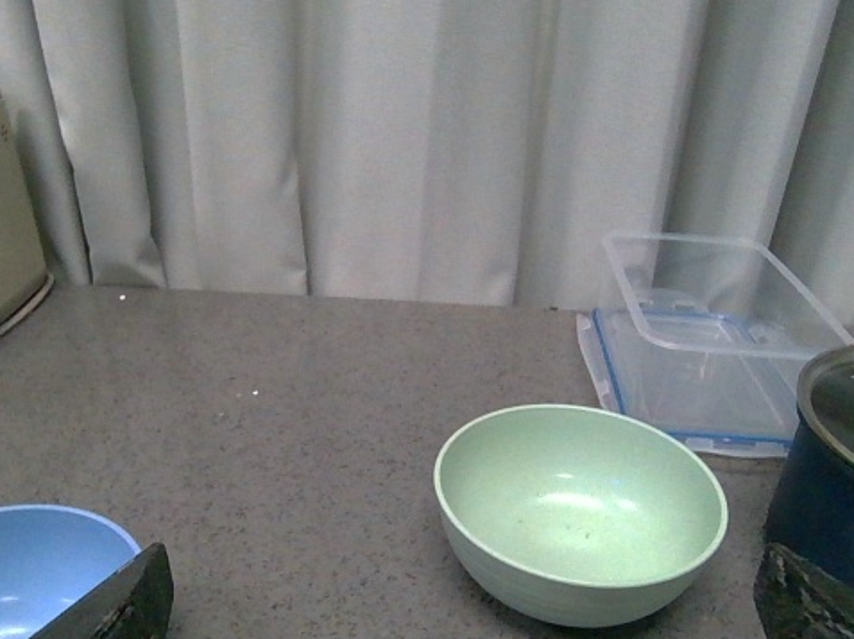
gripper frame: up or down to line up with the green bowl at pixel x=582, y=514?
down
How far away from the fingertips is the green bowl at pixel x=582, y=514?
309 mm
